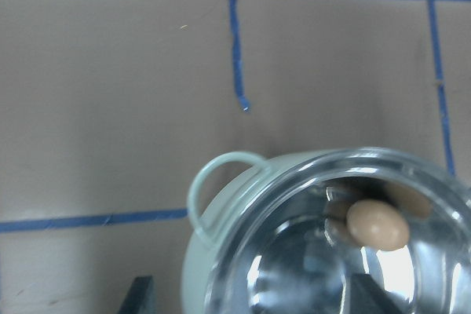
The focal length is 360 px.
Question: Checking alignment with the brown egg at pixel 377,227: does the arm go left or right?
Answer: right

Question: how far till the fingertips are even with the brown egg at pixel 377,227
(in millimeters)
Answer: 152

